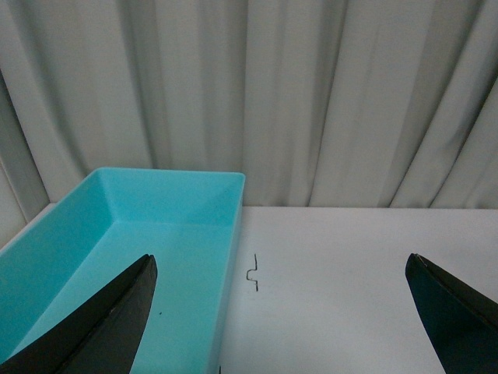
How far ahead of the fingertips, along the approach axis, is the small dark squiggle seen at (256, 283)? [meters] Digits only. 0.232
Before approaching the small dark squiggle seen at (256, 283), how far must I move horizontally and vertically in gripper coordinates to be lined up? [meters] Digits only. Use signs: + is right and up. (0.002, -0.256)
